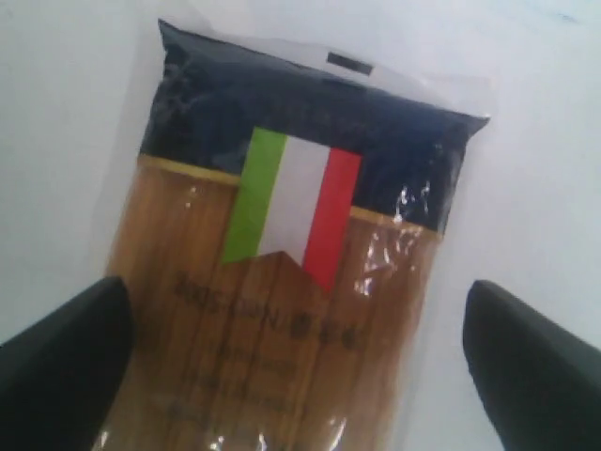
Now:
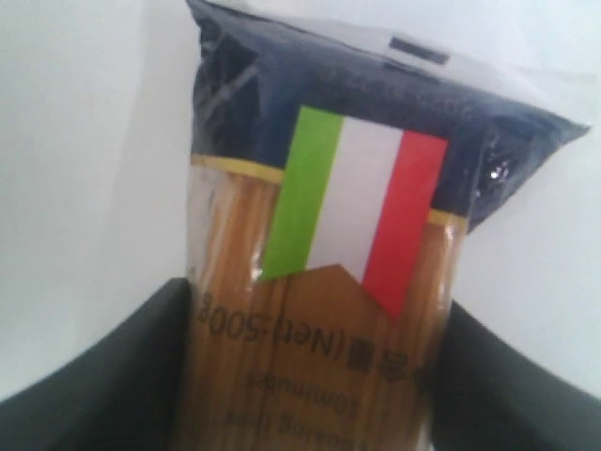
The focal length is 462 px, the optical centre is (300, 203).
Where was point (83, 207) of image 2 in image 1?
[40, 229]
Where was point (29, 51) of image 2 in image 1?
out of view
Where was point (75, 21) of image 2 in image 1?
[41, 60]
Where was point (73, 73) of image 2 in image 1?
[37, 107]
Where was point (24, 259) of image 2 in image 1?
out of view
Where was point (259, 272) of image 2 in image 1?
moved
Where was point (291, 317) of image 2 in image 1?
moved
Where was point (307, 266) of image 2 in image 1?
moved
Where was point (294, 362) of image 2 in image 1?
on the gripper
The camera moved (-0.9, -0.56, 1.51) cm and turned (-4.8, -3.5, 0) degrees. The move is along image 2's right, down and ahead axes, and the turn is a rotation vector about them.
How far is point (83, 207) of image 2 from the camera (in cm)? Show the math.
Same point in image 1: (40, 229)
Lens distortion: small
Without the rotation = (40, 229) rotated by (4.8, 3.5, 0) degrees = (76, 190)
Shift in y = 190 - 207 = -17 px
Pixels from centre = 190 - 203 = -13 px
Depth = (focal length * move down - pixels from centre * move ahead) / shift = (462 * (-0.56) - (-13) * 1.51) / (-17) = (-258.72 - (-19.63)) / (-17) = -239.09 / (-17) = 14.1 cm
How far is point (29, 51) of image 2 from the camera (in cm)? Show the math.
Same point in image 1: out of view, so can't triangulate
Depth: about 14.4 cm
